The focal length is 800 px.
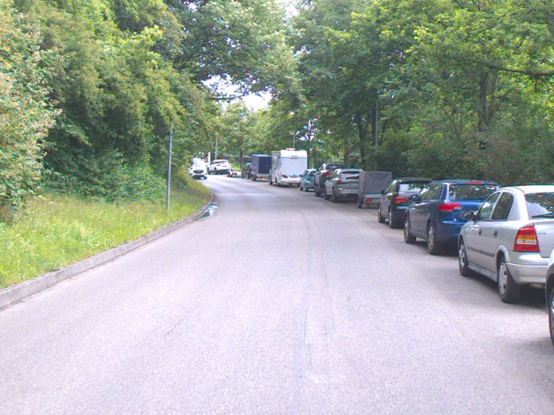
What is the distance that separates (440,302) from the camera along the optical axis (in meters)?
9.89

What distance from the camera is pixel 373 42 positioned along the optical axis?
35.3 m

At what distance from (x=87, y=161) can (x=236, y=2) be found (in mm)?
12131

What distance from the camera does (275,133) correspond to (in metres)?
77.9

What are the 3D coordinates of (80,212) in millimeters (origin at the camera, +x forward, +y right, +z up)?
(16722, -3940, -88)

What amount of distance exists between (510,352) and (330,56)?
123 feet

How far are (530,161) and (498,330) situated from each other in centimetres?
1252

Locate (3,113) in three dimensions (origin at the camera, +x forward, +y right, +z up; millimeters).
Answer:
(15176, -4970, 1656)

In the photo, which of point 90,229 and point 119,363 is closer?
point 119,363

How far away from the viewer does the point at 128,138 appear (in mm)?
22948

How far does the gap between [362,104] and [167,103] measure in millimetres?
21961

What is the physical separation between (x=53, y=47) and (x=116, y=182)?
5.34 m

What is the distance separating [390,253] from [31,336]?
911cm

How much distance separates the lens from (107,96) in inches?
791

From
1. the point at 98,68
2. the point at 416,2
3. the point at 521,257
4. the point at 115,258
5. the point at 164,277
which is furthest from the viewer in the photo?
the point at 416,2

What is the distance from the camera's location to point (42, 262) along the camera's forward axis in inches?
471

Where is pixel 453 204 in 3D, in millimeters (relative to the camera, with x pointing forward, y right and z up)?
(15355, 3402, 53)

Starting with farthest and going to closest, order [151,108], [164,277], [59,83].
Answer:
[151,108] > [59,83] > [164,277]

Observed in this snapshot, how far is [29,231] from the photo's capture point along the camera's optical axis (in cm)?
1324

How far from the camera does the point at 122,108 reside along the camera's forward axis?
20.7 metres

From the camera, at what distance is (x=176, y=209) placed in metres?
27.2

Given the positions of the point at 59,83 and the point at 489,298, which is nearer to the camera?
the point at 489,298

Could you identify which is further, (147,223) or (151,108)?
(151,108)
